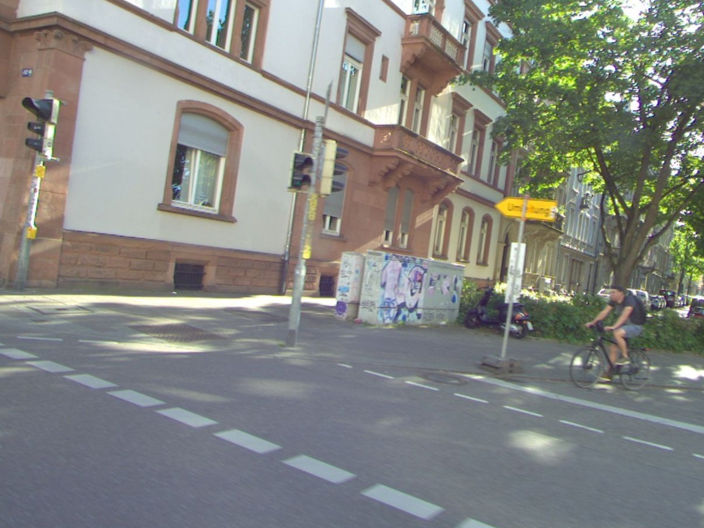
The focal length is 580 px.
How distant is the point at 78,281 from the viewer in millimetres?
11790

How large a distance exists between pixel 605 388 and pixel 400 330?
459 cm

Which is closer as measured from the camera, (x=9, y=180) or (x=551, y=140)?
(x=9, y=180)

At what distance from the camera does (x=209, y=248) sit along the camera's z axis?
14.4 metres

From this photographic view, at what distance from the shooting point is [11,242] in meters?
10.7

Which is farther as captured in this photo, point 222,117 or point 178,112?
point 222,117

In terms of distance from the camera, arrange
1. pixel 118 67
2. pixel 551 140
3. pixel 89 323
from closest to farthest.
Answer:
pixel 89 323
pixel 118 67
pixel 551 140

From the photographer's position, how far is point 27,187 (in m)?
10.8

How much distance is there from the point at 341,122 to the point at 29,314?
11.2 m

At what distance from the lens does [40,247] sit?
11023 mm

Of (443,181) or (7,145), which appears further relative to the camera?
(443,181)

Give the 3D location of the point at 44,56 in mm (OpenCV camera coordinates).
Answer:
(-5713, -3740, 11063)

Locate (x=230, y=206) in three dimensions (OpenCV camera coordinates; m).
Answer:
(-3.05, -1.40, 14.86)

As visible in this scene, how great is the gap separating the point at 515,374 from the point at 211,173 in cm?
921

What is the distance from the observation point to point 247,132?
49.2 feet

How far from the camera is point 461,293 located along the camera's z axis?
1596cm

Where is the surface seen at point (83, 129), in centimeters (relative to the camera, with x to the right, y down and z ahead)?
(-524, -253, 1161)

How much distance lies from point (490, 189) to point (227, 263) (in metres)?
17.4

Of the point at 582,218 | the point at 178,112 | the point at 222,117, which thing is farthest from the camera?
the point at 582,218

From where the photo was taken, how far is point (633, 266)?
68.5 ft

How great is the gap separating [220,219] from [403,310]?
5.04m

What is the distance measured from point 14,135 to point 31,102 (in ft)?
7.71

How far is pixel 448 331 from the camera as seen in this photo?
1394cm
